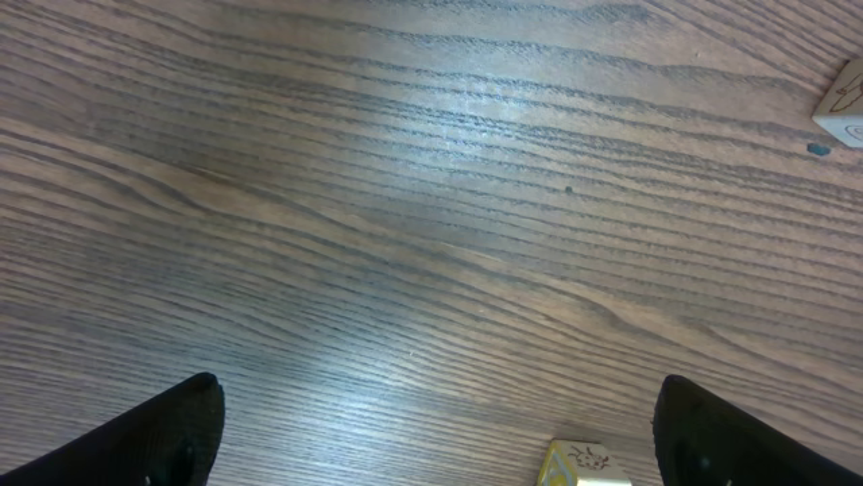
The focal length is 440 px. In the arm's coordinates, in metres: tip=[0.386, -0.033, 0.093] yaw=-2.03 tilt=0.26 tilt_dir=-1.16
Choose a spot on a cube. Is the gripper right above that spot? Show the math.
Cube: at (580, 465)
Spot straight below the gripper: (393, 262)
Offset right in the picture ≈ 0.091 m
Offset up in the picture ≈ -0.105 m
Picture right, in the arm's axes = (cos(yaw), sin(yaw)) = (cos(-2.03), sin(-2.03)) = (-0.443, -0.896)
Picture up, in the arm's axes = (-sin(yaw), cos(yaw)) = (0.896, -0.443)
Move = offset right × picture right + offset up × picture up = 0.091 × (-0.443, -0.896) + (-0.105) × (0.896, -0.443) = (-0.134, -0.035) m
New position = tip + move = (0.386, -0.033) + (-0.134, -0.035) = (0.252, -0.068) m
Length of the move = √((-0.134)² + (-0.035)²) = 0.138 m
Lined up (within 0.02 m)? 0.138 ≥ 0.02, so no
